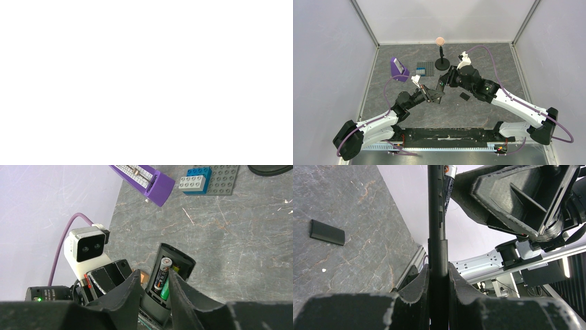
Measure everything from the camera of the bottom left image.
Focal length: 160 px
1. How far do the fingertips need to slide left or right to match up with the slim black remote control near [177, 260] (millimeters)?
Something like 21 millimetres right.
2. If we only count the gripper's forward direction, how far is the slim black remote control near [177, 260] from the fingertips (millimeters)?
7 millimetres in the pointing direction.
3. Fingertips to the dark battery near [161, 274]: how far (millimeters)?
Around 13 millimetres to the dark battery near [161, 274].
